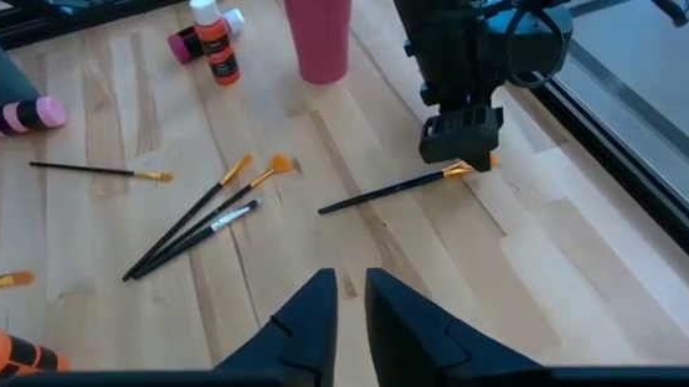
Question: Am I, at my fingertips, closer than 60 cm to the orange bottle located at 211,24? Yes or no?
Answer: yes

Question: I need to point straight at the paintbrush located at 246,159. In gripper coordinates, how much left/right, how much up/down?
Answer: 9.0 cm to the left, then 3.4 cm down

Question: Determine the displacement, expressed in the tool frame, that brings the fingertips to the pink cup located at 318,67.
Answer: 1.4 cm to the left, then 5.7 cm up, then 40.0 cm forward

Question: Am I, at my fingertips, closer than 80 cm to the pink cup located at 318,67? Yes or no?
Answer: yes

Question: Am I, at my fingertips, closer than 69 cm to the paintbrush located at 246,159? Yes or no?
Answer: yes

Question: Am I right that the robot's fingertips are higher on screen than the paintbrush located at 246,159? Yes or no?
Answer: no

